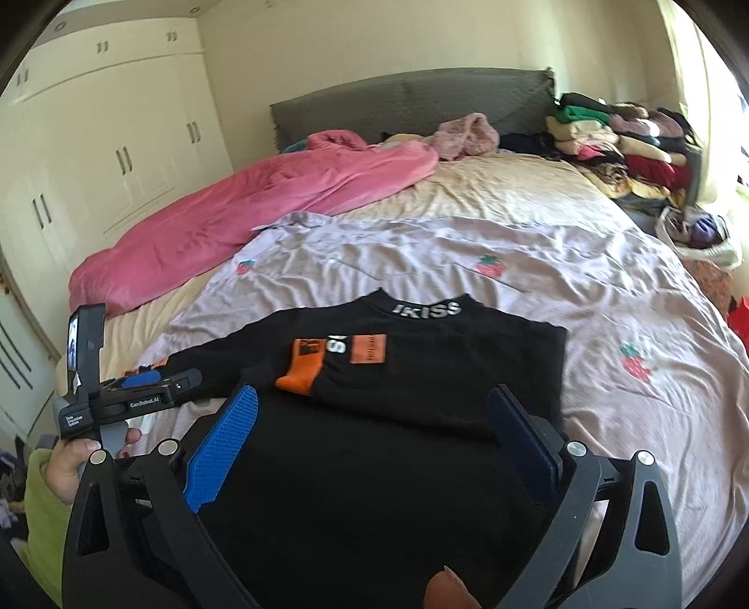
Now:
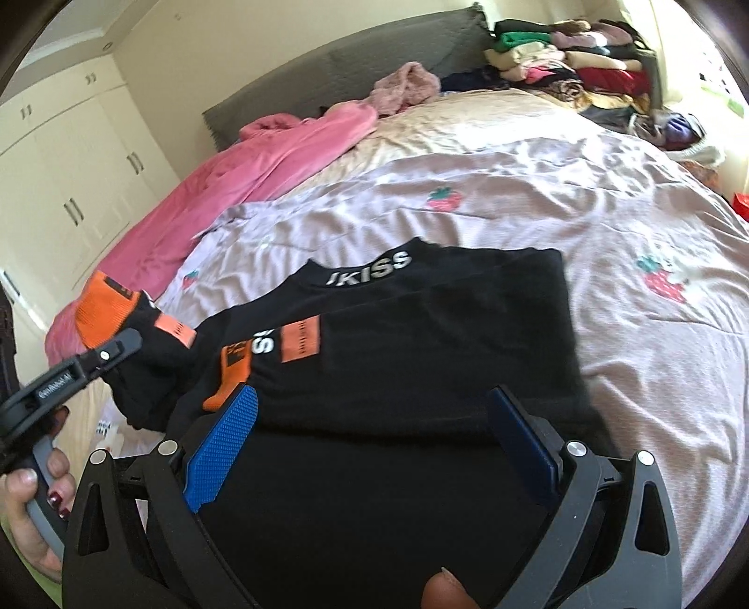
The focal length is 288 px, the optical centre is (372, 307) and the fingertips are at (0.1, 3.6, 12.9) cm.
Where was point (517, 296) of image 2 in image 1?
[529, 353]
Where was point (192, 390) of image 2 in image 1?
[256, 368]
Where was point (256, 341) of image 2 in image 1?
[330, 342]
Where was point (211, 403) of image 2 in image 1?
[283, 381]
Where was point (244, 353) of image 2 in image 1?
[317, 349]
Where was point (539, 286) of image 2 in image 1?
[546, 350]
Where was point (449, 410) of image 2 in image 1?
[472, 415]
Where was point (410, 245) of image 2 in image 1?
[461, 299]
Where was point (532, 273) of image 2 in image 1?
[543, 340]
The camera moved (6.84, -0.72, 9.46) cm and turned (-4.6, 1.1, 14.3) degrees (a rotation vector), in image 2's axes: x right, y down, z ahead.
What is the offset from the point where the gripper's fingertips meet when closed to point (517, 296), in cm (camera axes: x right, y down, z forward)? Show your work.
In image 1: (529, 353)
Lens distortion: too large to triangulate
Depth: about 21.3 cm
Right of the camera: about 11.8 cm
Down from the camera: about -0.9 cm
From the fingertips = (right, down, depth) - fingertips = (11.8, -0.9, 21.3) - (0.1, 3.6, 12.9) = (11.7, -4.5, 8.4) cm
Is that point where the fingertips would close? no
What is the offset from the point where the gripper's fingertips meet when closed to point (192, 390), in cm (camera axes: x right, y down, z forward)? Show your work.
In image 1: (256, 368)
Lens distortion: too large to triangulate
Depth: about 27.5 cm
Right of the camera: about -20.7 cm
Down from the camera: about 9.6 cm
From the fingertips = (right, down, depth) - fingertips = (-20.7, 9.6, 27.5) - (0.1, 3.6, 12.9) = (-20.8, 6.0, 14.6) cm
Is that point where the fingertips would close? no
